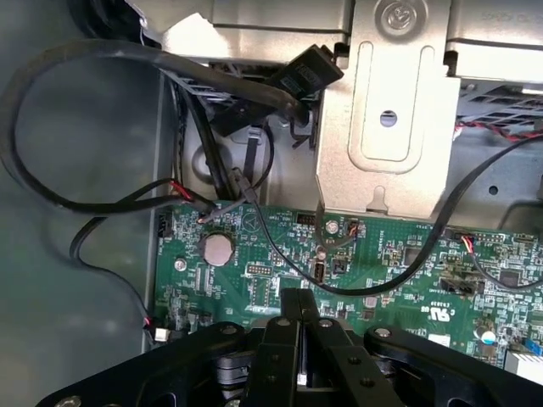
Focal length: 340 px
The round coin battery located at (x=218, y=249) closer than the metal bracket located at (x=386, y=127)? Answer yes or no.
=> No
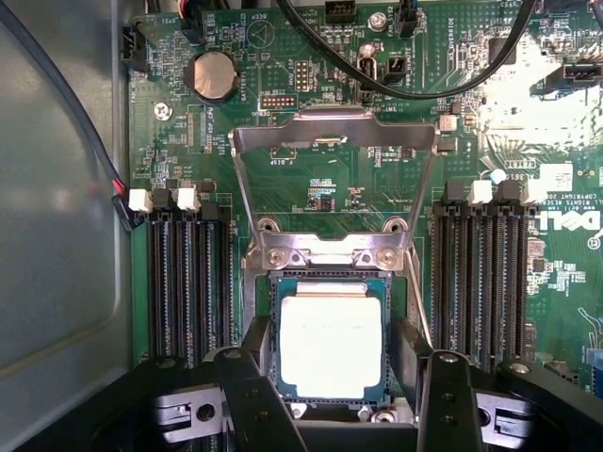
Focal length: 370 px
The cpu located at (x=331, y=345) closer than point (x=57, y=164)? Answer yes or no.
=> No
